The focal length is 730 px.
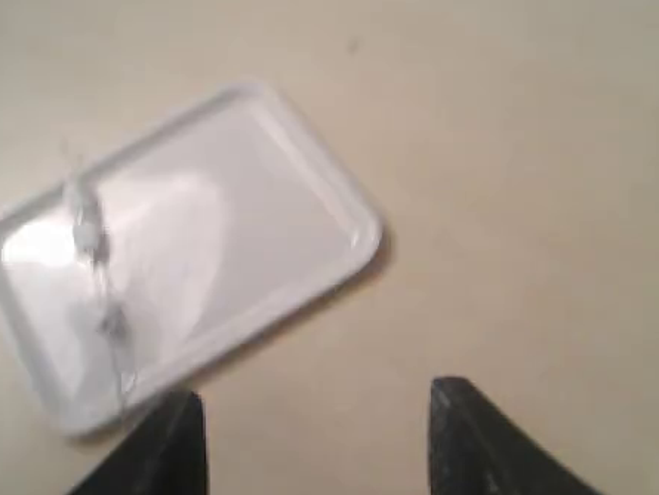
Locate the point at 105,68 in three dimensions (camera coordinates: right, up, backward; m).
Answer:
(-0.184, 0.147, -0.596)

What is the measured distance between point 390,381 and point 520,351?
0.260 feet

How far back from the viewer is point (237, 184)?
0.522m

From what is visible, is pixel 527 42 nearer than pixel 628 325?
No

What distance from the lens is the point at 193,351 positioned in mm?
473

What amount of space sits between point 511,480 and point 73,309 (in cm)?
46.5

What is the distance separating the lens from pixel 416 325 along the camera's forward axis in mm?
457

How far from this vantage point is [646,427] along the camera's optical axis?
410mm

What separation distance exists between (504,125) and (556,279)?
0.387 feet

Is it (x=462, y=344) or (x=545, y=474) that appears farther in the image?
(x=462, y=344)

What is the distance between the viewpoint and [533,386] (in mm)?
429

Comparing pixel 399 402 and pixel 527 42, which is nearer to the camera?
pixel 399 402

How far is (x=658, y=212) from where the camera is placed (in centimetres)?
46.0

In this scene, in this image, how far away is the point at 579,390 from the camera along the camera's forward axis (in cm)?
42.4

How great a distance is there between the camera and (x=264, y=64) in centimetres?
56.7

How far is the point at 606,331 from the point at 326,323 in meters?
0.167

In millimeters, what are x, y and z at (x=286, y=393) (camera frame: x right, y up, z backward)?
(-27, -91, -453)

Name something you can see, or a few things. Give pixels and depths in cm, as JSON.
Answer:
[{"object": "skewer", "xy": [120, 369], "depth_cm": 47.9}, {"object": "tray", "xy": [282, 212], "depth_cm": 50.6}]
